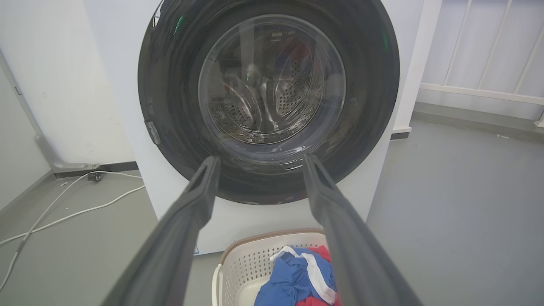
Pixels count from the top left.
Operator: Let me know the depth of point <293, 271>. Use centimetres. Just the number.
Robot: 47.1
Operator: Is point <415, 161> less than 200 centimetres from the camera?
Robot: yep
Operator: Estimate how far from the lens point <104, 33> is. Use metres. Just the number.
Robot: 0.329
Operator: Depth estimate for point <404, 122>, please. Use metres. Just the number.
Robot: 1.245
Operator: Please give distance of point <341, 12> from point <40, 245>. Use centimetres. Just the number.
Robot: 114.5
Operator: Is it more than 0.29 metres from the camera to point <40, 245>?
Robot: yep
